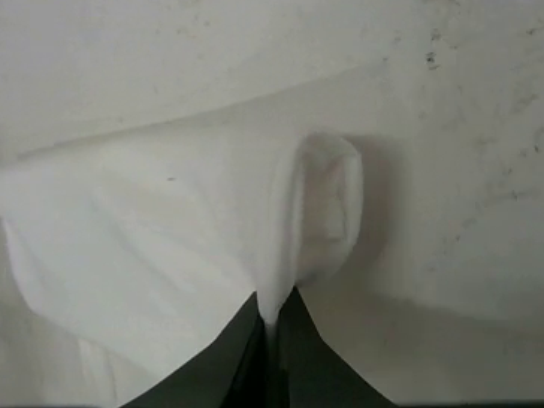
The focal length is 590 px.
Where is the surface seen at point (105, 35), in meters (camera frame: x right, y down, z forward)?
(-0.070, -0.071, 0.251)

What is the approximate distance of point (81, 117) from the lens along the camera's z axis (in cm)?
29.1

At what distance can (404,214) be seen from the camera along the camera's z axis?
0.142m

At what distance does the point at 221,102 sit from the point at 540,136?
0.357ft

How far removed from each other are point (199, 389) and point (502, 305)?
2.87 inches

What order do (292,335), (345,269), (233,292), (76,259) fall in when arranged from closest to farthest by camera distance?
(292,335), (345,269), (233,292), (76,259)

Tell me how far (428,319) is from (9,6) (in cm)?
30.9

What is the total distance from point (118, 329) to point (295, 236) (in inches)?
6.64

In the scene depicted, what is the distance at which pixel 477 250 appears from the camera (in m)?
0.128

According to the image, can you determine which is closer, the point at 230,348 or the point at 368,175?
the point at 230,348

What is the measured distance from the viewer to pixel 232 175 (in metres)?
0.196

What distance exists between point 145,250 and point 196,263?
0.114 ft

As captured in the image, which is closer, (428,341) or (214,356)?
(214,356)

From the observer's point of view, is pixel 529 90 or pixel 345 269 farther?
pixel 345 269

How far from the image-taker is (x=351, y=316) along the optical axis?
16.5 cm

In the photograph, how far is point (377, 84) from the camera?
14.1cm

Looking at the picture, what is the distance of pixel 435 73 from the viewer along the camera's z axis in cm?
12.7

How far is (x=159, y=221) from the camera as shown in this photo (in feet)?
0.776

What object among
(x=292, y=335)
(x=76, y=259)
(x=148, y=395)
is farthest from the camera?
(x=76, y=259)

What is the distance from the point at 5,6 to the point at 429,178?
1.005 feet

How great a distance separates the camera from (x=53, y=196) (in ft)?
0.992

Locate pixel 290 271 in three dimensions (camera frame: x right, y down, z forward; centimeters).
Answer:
(0.5, 1.7, 14.5)

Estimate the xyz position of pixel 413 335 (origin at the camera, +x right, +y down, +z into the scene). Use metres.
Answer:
(0.036, 0.034, 0.148)
